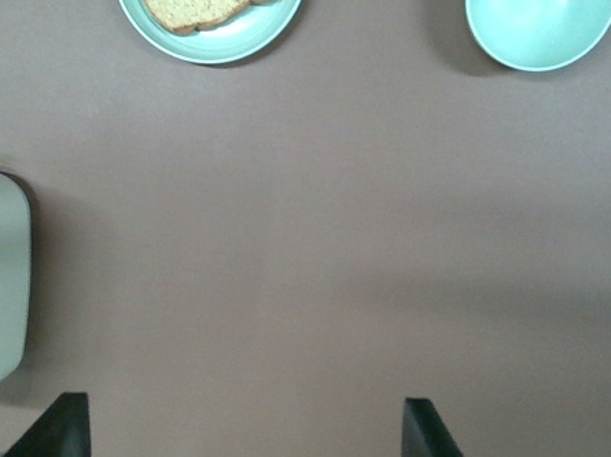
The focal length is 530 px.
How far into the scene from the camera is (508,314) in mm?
602

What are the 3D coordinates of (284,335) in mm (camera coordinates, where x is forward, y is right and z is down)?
(615, -24, 123)

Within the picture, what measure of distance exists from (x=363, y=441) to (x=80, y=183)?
44.6 centimetres

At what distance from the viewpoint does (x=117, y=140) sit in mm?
577

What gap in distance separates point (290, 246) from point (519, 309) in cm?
26.4

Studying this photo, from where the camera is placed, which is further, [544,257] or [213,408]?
[213,408]

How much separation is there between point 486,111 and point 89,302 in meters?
0.49

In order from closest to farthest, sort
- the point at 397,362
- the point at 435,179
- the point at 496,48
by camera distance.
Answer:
1. the point at 496,48
2. the point at 435,179
3. the point at 397,362

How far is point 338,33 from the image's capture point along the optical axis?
1.805 ft

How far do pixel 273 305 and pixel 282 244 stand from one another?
0.07 metres

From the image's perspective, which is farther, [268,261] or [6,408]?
[6,408]

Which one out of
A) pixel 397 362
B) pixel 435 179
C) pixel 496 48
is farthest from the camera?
pixel 397 362

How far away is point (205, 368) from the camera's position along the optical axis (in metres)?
0.63

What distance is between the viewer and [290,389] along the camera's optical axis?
2.058 ft

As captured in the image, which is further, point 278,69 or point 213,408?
point 213,408

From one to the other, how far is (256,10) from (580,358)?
52.0 centimetres

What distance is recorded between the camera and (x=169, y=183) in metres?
0.58

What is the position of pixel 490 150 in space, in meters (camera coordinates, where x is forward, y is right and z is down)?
(0.569, 0.195, -0.083)

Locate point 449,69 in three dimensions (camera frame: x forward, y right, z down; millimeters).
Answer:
(554, 148, -165)

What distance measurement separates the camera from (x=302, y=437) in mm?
639

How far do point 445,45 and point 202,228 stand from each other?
323 millimetres

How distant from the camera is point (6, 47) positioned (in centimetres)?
56.0

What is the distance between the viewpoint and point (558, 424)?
62.4cm
